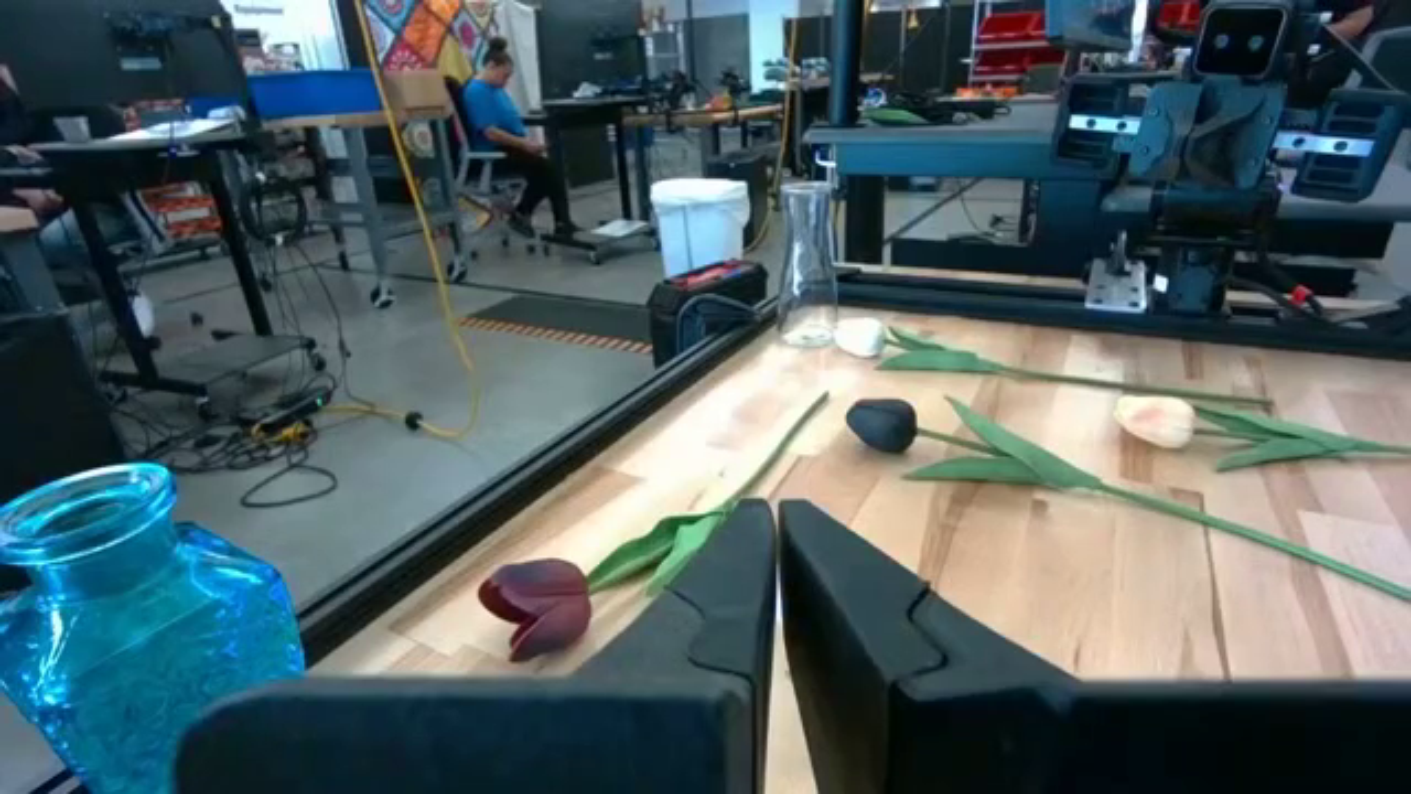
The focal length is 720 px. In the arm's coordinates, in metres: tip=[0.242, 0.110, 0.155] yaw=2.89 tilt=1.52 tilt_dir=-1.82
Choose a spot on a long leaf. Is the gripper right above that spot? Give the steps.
Long leaf: at (644, 550)
Going straight down, the gripper lands: below the image
Error right in the image ≈ -0.054 m
Error up in the image ≈ 0.224 m
Image right, in the arm's axes = (cos(yaw), sin(yaw)) = (cos(2.89), sin(2.89)) = (-0.969, 0.249)
Image up, in the arm's axes = (-sin(yaw), cos(yaw)) = (-0.249, -0.969)
Move = error right · image right + error up · image up = -0.054 · (-0.969, 0.249) + 0.224 · (-0.249, -0.969) = (-0.003, -0.231) m
New position = tip + move = (0.242, 0.110) + (-0.003, -0.231) = (0.239, -0.121) m
Distance to move = √((-0.003)² + (-0.231)²) = 0.231 m
Lined up (within 0.02 m)? 0.231 ≥ 0.02, so no
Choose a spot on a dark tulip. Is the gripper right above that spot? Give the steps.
Dark tulip: at (878, 417)
Going straight down, the gripper lands: below the image
Error right in the image ≈ 0.091 m
Error up in the image ≈ 0.332 m
Image right, in the arm's axes = (cos(yaw), sin(yaw)) = (cos(2.89), sin(2.89)) = (-0.969, 0.249)
Image up, in the arm's axes = (-sin(yaw), cos(yaw)) = (-0.249, -0.969)
Move = error right · image right + error up · image up = 0.091 · (-0.969, 0.249) + 0.332 · (-0.249, -0.969) = (-0.171, -0.299) m
New position = tip + move = (0.242, 0.110) + (-0.171, -0.299) = (0.071, -0.189) m
Distance to move = √((-0.171)² + (-0.299)²) = 0.344 m
Lined up (within 0.02 m)? 0.344 ≥ 0.02, so no
